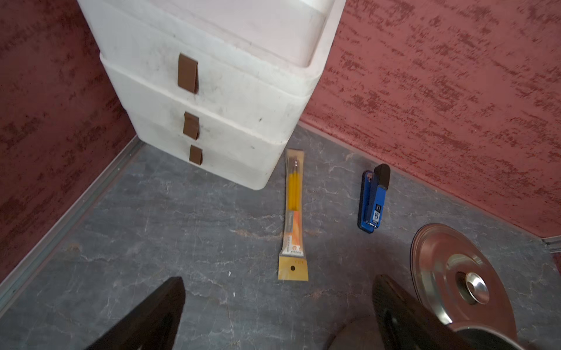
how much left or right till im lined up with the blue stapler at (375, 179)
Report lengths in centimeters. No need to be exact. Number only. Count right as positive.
22
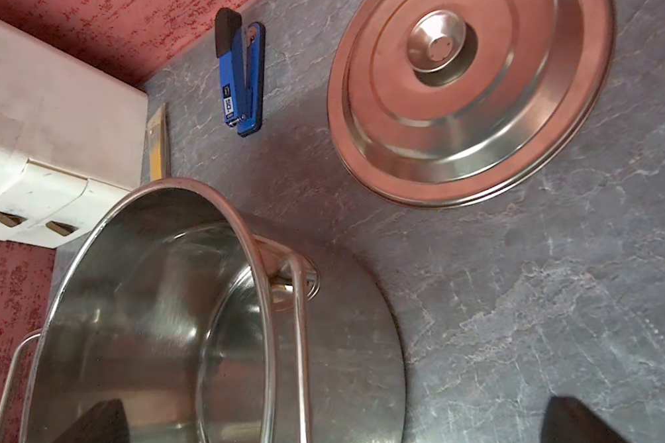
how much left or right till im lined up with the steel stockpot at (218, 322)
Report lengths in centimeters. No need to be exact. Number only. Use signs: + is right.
-12
